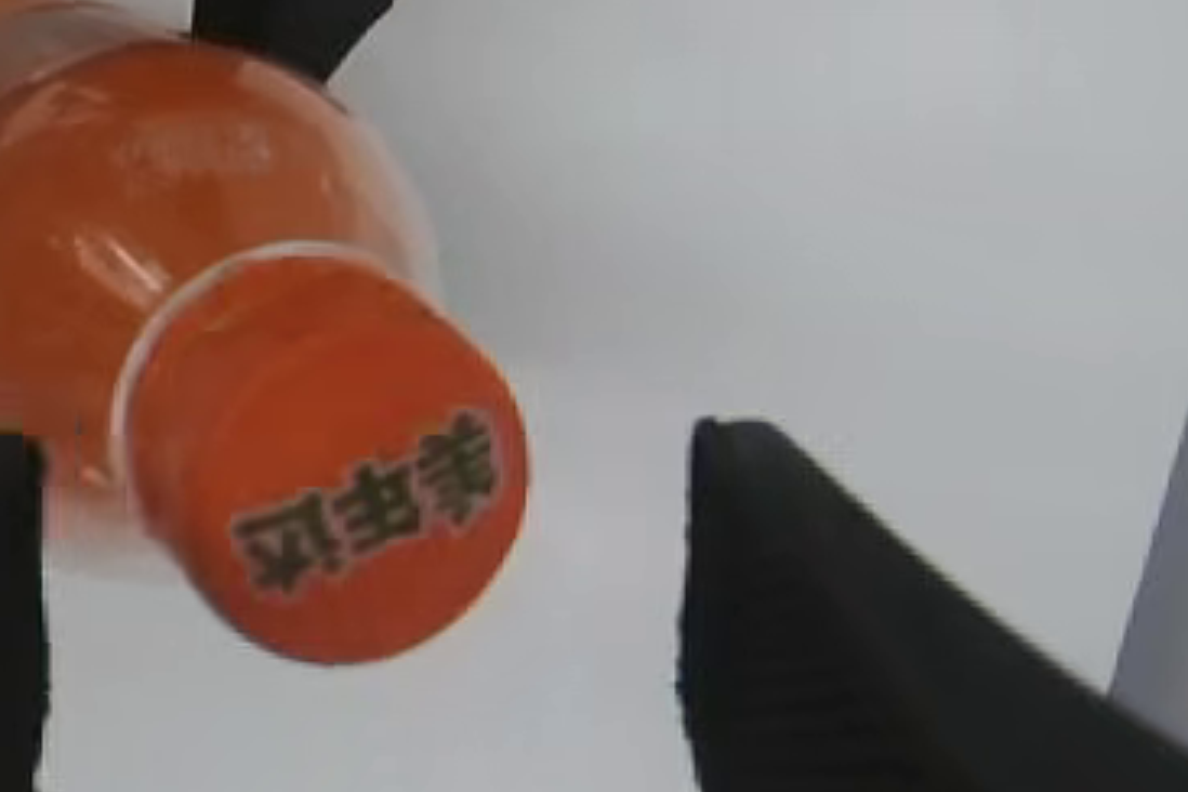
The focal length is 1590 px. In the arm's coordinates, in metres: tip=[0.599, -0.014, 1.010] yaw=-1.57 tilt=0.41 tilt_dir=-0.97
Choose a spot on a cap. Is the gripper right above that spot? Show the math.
Cap: pixel (329, 488)
Spot straight below the gripper: (374, 549)
Error right in the image ≈ -0.004 m
Error up in the image ≈ 0.005 m
Image right, in the arm's axes = (cos(yaw), sin(yaw)) = (cos(-1.57), sin(-1.57)) = (0.001, -1.000)
Image up, in the arm's axes = (-sin(yaw), cos(yaw)) = (1.000, 0.001)
Move = error right · image right + error up · image up = -0.004 · (0.001, -1.000) + 0.005 · (1.000, 0.001) = (0.005, 0.004) m
Goal = tip + move = (0.599, -0.014) + (0.005, 0.004) = (0.604, -0.010) m
Length of the move = √(0.005² + 0.004²) = 0.006 m
Lined up (within 0.02 m)? 0.006 < 0.02, so yes
